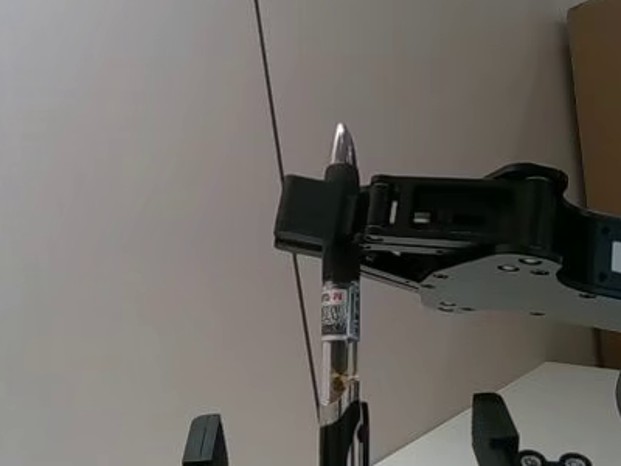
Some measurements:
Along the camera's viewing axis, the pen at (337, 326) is 18.1 centimetres out.
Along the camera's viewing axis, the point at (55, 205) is 45.2 centimetres out.
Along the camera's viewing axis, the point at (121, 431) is 47.9 centimetres out.
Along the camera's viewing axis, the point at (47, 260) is 44.8 centimetres out.
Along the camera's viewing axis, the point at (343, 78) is 63.9 centimetres out.
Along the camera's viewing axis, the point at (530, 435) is 65.6 centimetres out.
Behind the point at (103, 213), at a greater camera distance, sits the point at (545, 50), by 42.3 centimetres.
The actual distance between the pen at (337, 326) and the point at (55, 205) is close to 33.7 centimetres.
